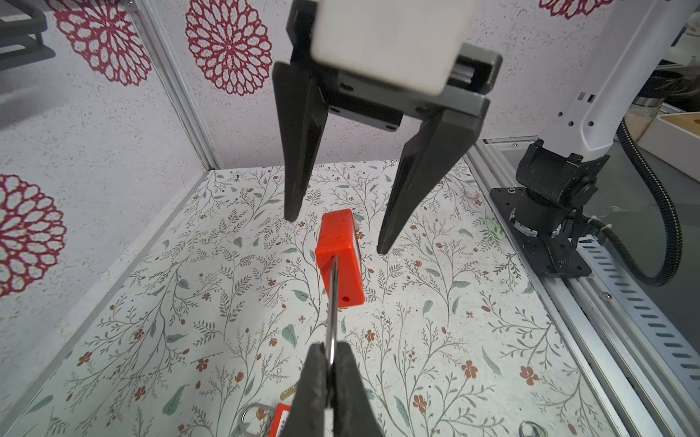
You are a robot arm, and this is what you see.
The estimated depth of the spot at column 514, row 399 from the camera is 27.3 cm.
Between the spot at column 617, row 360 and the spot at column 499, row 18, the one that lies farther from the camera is the spot at column 499, row 18.
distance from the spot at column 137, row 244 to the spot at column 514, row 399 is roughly 69.8 cm
